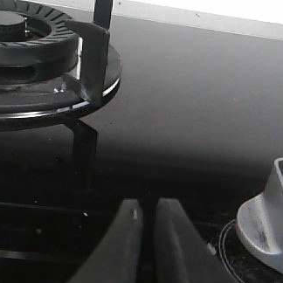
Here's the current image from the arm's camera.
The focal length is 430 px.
Which lies at the greater depth: the point at [231, 279] or the point at [89, 243]? Answer in JSON.
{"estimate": "point at [89, 243]"}
Of the point at [280, 223] and the point at [218, 230], which is a longer way from the camera? Answer in JSON.
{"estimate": "point at [218, 230]"}
Give the depth of the point at [79, 265] relative to the camera. I need it in millimetres. Answer in JSON.
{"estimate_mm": 181}
Is it the case that the point at [23, 212] lies farther from the camera than the point at [177, 244]? Answer in JSON.
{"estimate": true}
